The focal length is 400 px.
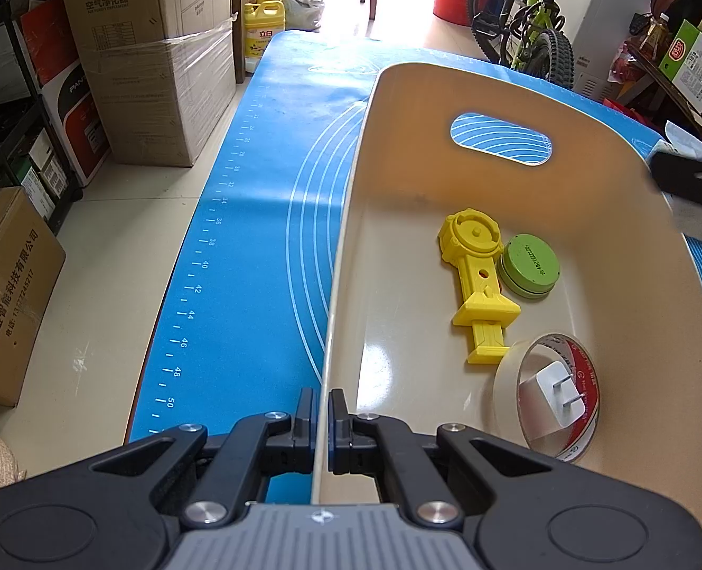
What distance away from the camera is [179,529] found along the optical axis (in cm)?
5.1

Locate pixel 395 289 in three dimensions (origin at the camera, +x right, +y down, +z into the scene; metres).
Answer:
(0.030, 0.003, 0.264)

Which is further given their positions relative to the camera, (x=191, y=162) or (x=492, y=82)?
(x=191, y=162)

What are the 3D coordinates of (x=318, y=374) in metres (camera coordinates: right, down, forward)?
(-0.019, 0.053, 0.231)

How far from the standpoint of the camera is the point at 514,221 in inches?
11.99

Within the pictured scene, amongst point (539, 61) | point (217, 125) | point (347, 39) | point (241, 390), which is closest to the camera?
point (241, 390)

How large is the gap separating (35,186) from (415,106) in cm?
86.4

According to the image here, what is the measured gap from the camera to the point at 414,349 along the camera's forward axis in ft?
0.801

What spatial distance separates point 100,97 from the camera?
726 millimetres

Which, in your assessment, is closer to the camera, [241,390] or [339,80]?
[241,390]

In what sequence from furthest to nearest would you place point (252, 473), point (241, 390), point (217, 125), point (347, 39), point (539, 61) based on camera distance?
point (217, 125)
point (539, 61)
point (347, 39)
point (241, 390)
point (252, 473)

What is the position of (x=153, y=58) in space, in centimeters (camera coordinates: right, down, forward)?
(-40.0, -48.2, 65.1)

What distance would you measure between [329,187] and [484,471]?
27.5 cm

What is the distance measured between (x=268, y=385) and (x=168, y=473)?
16.1 centimetres

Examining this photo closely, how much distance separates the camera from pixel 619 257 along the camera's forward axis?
0.237 m

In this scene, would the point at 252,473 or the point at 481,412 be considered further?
the point at 481,412

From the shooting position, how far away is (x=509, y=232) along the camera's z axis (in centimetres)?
30.6

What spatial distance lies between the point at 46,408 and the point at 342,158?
2.340 ft

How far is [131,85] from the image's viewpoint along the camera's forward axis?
27.70 inches

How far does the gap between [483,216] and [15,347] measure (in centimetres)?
81.8

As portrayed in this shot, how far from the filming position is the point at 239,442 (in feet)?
0.265

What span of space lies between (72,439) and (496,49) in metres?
1.960

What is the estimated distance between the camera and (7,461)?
1.499 ft
